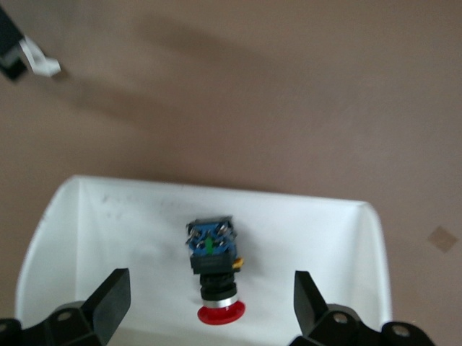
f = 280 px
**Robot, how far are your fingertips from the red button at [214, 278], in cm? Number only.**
8.4

